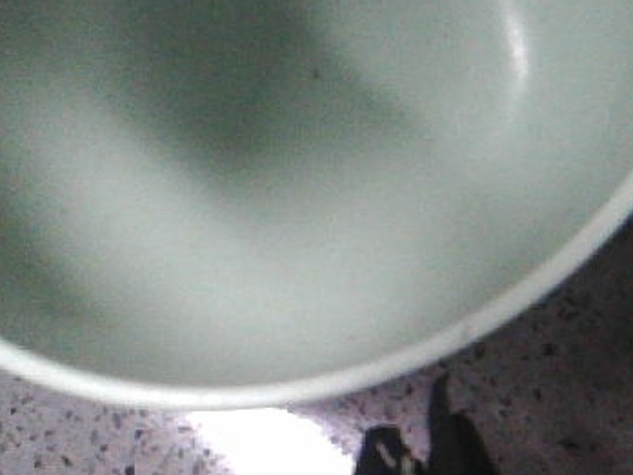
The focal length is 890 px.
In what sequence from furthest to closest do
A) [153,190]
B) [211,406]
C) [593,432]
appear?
[153,190]
[593,432]
[211,406]

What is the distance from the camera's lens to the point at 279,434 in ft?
0.512

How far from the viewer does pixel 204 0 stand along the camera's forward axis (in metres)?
0.177

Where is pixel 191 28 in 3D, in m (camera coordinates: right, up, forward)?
(-0.024, 0.040, 0.177)

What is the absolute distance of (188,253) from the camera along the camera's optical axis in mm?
158

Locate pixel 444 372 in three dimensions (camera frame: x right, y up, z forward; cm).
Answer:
(2.2, -2.3, 15.2)

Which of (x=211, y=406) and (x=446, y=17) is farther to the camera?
(x=446, y=17)

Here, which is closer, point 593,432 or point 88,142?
point 593,432

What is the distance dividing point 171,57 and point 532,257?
93mm

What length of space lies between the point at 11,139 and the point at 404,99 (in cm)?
6.7

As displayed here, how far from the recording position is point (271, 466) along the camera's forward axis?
155 millimetres

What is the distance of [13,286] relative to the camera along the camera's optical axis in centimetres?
13.1

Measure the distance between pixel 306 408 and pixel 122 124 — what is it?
0.062 metres

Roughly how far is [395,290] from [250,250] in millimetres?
28

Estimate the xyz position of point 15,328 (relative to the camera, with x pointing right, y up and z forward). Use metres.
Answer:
(-0.038, -0.012, 0.118)

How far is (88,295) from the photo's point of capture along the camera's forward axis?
142 millimetres

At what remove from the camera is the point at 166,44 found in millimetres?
177

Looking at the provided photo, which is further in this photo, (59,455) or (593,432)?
(59,455)

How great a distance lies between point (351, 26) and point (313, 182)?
3.1cm

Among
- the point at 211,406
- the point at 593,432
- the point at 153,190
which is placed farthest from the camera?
the point at 153,190

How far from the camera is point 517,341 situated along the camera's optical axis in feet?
0.492

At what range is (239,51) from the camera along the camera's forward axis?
0.570ft

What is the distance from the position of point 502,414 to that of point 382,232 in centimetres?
3.7
